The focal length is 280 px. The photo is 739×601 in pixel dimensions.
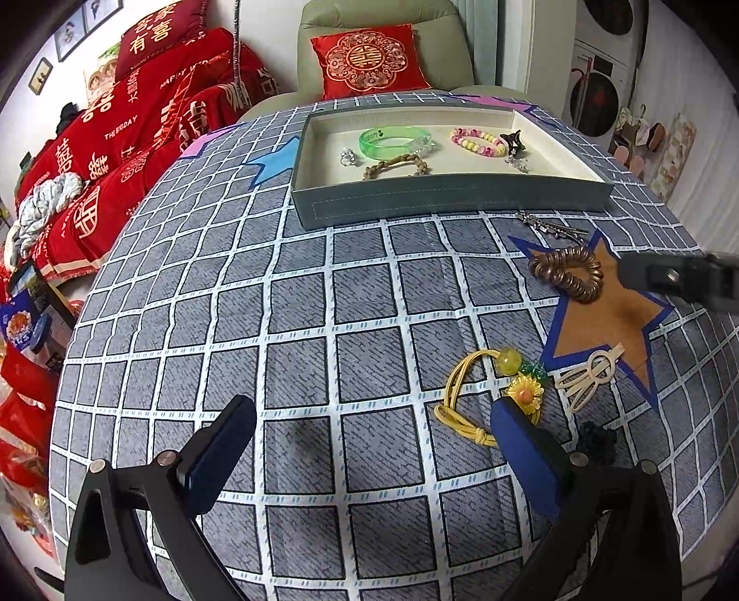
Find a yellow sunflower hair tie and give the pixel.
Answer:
(489, 393)

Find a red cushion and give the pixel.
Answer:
(369, 58)

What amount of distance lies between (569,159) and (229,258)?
358mm

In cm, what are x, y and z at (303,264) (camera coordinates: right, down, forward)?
(-4.6, -3.4, 18.1)

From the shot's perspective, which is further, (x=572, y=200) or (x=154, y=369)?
(x=572, y=200)

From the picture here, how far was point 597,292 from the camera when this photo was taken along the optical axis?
0.493 feet

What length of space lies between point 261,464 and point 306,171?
22.5 cm

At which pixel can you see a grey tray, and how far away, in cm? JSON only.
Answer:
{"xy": [453, 199], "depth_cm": 19.1}

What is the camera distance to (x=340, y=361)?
143 mm

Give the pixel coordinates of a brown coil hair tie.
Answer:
(568, 273)

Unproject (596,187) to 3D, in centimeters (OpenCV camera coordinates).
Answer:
(20.2, -11.6, 17.8)

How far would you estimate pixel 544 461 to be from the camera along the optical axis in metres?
0.064

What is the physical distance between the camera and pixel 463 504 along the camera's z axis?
0.100m

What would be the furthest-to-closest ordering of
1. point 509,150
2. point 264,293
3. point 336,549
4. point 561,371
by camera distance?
point 509,150 > point 264,293 > point 561,371 > point 336,549

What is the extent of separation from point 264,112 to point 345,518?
0.923m

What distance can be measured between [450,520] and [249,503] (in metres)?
0.092

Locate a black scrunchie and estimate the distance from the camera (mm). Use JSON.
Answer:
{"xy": [596, 441], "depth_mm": 99}

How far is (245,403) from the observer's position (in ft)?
0.324

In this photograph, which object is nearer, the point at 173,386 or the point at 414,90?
the point at 173,386

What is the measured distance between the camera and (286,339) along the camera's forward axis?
152 mm

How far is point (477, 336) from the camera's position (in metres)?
0.144

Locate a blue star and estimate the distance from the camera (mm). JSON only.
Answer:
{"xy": [273, 162], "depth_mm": 285}

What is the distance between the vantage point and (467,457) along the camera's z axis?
11.1 centimetres
